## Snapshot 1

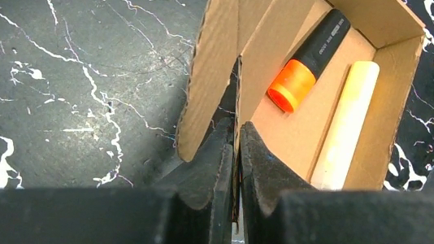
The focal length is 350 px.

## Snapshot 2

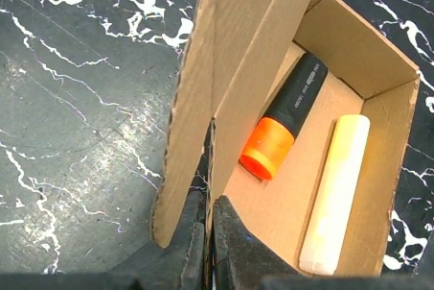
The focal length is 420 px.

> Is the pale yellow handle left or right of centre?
right
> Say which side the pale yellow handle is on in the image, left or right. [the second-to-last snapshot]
right
